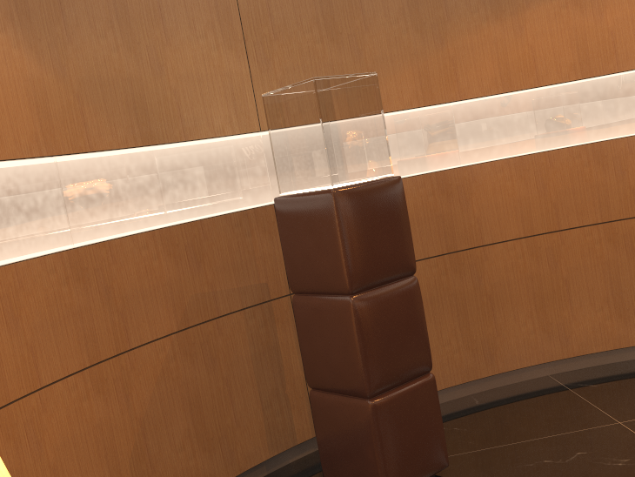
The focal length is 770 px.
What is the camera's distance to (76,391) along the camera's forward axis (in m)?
3.22

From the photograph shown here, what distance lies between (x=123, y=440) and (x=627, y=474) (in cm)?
228

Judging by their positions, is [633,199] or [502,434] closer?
[502,434]

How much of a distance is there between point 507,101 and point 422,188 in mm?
788

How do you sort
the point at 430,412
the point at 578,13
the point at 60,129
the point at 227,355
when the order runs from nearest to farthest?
1. the point at 60,129
2. the point at 430,412
3. the point at 227,355
4. the point at 578,13

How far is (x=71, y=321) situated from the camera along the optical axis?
10.7 feet

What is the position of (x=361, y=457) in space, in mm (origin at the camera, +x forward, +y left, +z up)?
(3620, -205, -1026)

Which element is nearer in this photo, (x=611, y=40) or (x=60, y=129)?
(x=60, y=129)

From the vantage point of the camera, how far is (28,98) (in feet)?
10.4

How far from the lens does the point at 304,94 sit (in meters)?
3.49

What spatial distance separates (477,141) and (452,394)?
5.28 feet

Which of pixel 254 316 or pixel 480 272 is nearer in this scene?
pixel 254 316

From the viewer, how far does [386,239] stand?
3.60 meters

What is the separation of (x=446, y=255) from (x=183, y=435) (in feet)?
6.61

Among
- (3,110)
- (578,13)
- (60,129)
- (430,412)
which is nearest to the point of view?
(3,110)

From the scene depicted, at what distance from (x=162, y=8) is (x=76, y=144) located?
3.00 ft

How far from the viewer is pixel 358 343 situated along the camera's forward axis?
11.5 feet

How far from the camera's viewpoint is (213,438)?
390 centimetres

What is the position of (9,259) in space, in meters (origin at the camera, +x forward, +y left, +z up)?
(2.99, 1.21, -0.08)

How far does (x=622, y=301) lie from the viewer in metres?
5.04

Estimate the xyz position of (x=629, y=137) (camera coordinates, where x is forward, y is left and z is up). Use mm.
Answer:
(4936, -1967, 639)

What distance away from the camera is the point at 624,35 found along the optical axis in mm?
4874

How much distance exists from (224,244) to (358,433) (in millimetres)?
1196
